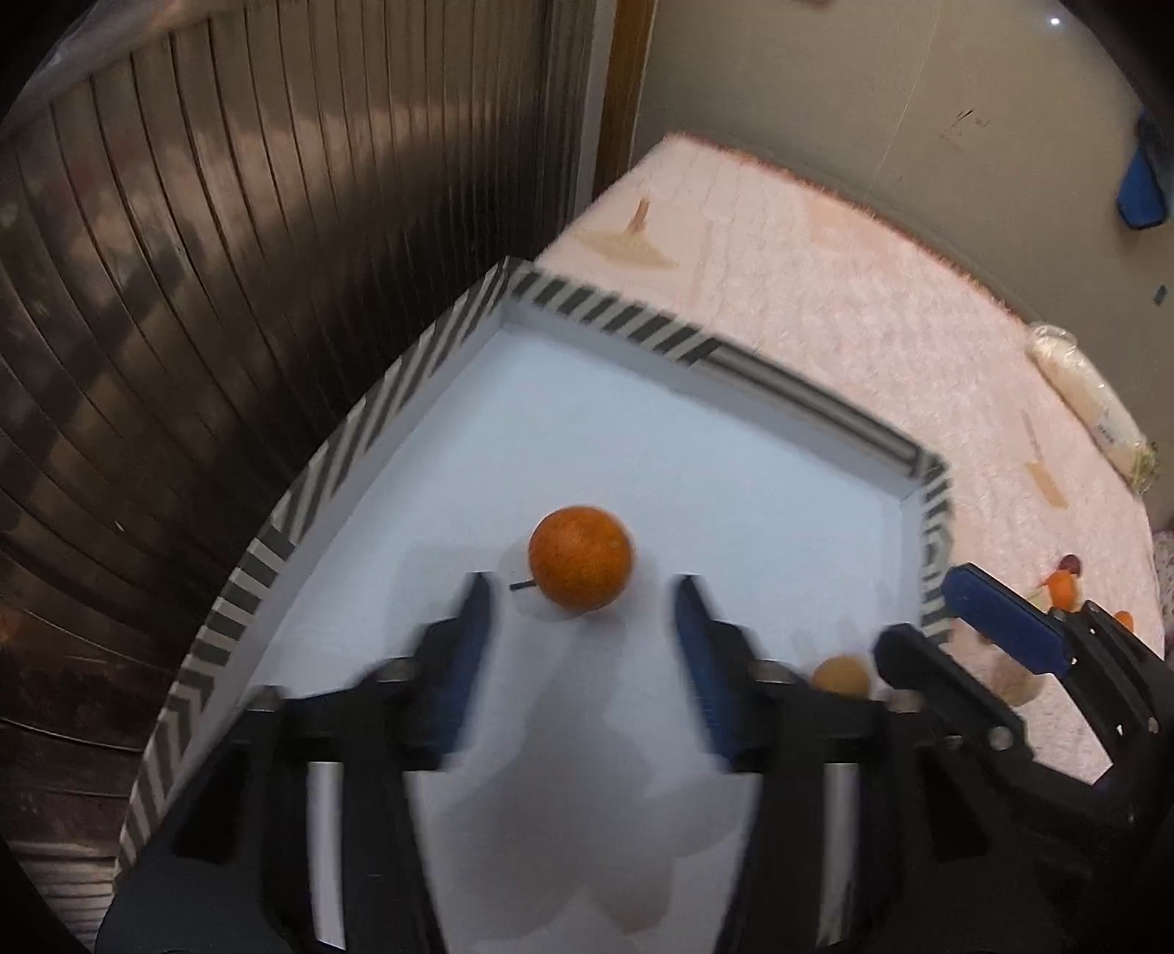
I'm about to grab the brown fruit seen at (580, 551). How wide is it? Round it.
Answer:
About 3 centimetres
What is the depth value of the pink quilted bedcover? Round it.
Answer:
About 29 centimetres
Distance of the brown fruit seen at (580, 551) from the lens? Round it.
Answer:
About 13 centimetres
